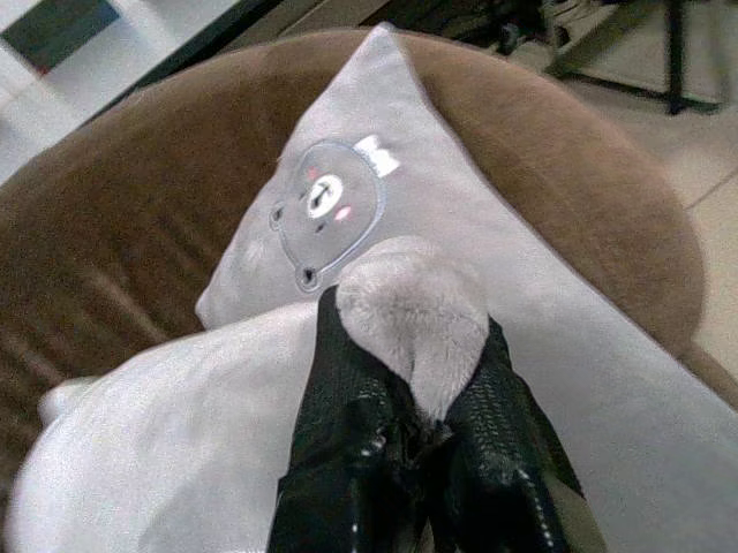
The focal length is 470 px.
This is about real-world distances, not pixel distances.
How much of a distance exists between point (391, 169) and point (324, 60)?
0.670 feet

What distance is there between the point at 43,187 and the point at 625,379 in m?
0.55

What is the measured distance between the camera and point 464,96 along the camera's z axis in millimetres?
373

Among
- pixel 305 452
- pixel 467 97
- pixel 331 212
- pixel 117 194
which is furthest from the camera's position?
pixel 117 194

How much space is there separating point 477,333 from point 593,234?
0.976ft

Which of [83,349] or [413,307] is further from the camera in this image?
[83,349]

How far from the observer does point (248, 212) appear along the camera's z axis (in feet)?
1.22

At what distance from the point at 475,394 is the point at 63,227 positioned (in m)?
0.52

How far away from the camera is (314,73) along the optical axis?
432mm

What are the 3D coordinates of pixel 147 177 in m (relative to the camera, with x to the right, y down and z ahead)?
(-0.222, -0.095, 0.464)

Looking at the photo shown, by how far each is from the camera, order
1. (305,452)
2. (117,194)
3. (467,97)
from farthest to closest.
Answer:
(117,194) → (467,97) → (305,452)

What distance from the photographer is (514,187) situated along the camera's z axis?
1.129ft

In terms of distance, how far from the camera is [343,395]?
61mm

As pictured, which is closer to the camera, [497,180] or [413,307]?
[413,307]

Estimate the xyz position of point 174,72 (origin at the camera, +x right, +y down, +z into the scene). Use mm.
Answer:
(-235, -243, 562)

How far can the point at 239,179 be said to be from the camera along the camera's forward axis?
1.494ft

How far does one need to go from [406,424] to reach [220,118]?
45.5 centimetres

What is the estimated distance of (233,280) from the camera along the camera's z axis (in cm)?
35.9

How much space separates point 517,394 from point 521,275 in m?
0.20

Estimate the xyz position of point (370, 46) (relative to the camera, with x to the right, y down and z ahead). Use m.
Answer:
(0.001, -0.161, 0.332)

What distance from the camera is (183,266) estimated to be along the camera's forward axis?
0.47 metres

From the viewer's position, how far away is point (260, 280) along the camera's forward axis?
0.33m

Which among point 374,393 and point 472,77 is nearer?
point 374,393
